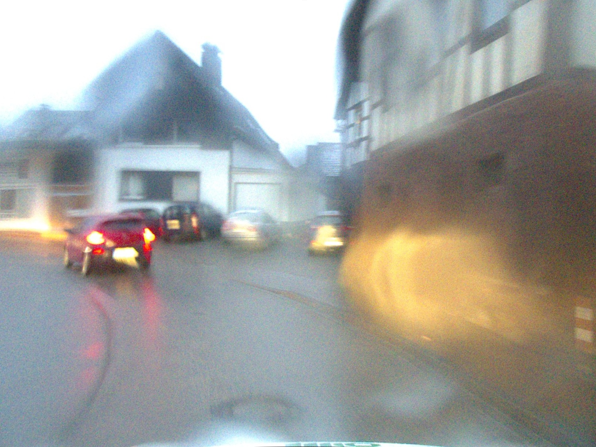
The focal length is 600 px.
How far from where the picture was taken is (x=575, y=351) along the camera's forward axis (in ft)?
20.7

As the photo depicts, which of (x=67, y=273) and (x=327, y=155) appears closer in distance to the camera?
(x=67, y=273)

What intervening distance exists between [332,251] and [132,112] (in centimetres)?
1430

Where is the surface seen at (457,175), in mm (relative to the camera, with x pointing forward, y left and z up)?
(8793, -2337, 670)

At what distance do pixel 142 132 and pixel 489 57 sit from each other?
23841 mm

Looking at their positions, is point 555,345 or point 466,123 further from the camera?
point 466,123

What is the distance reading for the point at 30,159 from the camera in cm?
3249

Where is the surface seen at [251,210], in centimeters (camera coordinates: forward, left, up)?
(2374, 185, 48)

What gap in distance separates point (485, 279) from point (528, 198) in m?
1.38

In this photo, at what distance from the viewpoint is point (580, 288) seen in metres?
6.37

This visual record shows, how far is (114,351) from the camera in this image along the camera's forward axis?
276 inches

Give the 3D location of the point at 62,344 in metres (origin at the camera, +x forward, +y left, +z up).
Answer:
(7.41, 2.89, -1.41)

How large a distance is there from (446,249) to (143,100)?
77.3 feet

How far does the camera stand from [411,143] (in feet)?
34.9

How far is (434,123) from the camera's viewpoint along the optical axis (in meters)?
9.66

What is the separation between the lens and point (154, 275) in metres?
14.8

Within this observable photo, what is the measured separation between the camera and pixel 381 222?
1217 centimetres

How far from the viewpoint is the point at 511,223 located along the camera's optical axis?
7356 millimetres

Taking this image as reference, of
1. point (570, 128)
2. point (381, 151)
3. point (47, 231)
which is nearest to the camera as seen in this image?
point (570, 128)

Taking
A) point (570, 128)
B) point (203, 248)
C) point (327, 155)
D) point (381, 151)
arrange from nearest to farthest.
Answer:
point (570, 128)
point (381, 151)
point (203, 248)
point (327, 155)

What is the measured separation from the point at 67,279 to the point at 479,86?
10547 millimetres

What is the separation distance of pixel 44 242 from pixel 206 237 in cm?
1158

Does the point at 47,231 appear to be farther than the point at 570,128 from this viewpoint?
Yes
